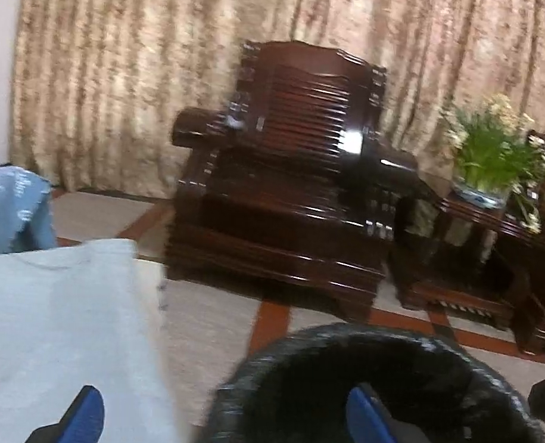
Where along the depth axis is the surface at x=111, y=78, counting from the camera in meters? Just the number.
1.87
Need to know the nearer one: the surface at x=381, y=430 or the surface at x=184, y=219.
surface at x=381, y=430
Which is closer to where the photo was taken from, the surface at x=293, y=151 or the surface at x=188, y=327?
surface at x=188, y=327
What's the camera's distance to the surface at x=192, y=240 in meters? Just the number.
1.27
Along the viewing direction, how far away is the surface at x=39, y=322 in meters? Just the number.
0.30
